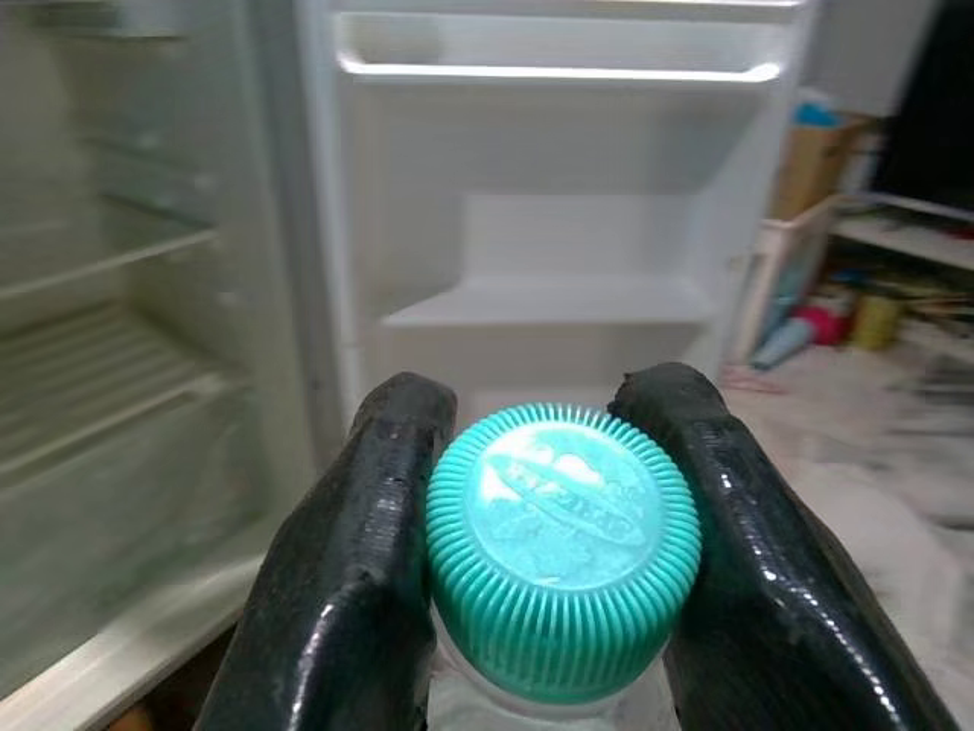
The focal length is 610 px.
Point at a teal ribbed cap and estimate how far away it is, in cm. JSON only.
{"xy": [562, 526], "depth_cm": 6.7}
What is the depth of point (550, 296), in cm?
58.0
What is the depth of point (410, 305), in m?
0.56
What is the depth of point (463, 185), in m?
0.55
